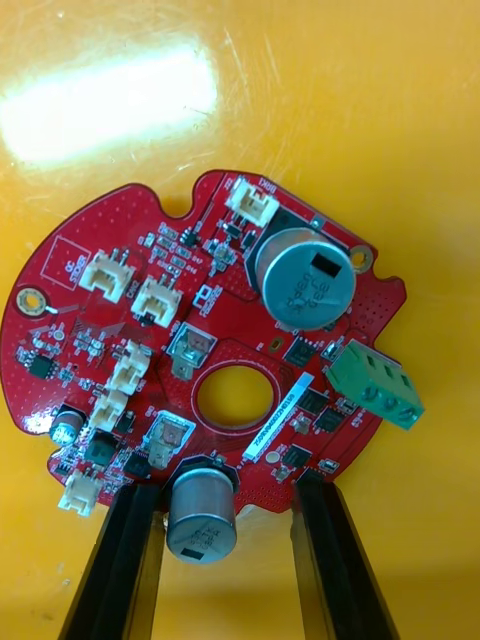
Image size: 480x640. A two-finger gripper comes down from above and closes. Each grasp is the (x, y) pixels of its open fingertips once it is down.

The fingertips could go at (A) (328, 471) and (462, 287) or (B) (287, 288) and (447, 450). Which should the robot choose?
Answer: A

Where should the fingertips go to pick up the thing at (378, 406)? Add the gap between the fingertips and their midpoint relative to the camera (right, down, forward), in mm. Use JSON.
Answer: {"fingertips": [[334, 432], [413, 318]], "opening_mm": 32, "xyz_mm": [32, 15, 88]}

